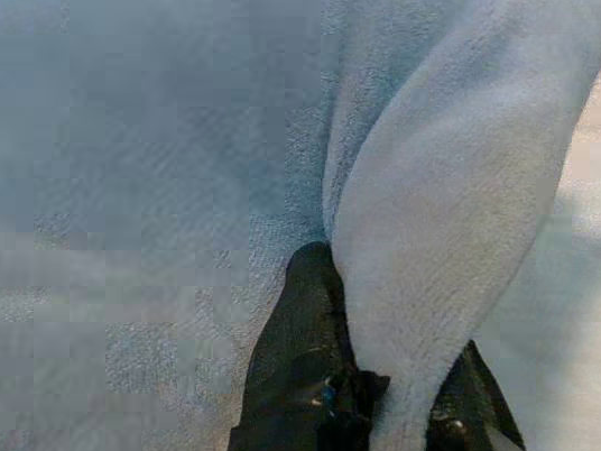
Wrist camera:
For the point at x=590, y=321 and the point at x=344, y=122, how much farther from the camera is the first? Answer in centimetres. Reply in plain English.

The distance from the camera to the point at x=590, y=321 minus the distance to the point at x=344, y=122 comes out to 19.1 cm.

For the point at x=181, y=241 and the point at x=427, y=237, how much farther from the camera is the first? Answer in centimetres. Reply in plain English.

The distance from the camera to the point at x=181, y=241 minus the distance to the point at x=427, y=237 comes out to 3.2 cm.

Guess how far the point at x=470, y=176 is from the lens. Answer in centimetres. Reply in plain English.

The camera sees the point at x=470, y=176 at a depth of 6.9 cm.

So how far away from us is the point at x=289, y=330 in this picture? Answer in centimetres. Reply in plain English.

From the viewpoint of this photo, the point at x=289, y=330 is 6.7 cm away.

